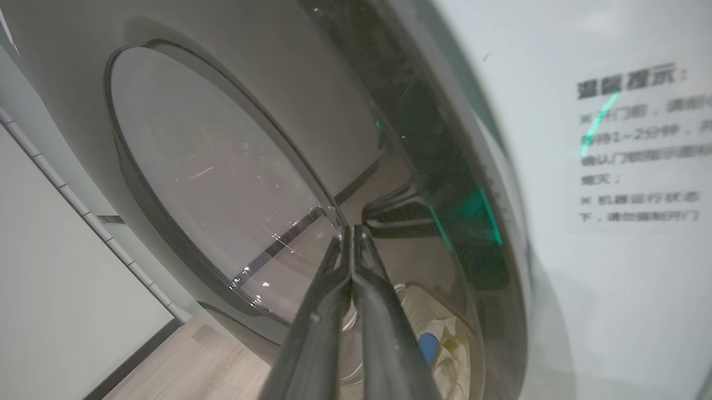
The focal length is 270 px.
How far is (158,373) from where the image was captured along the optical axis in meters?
0.73

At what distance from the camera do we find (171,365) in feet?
2.44

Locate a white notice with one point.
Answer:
[639, 150]
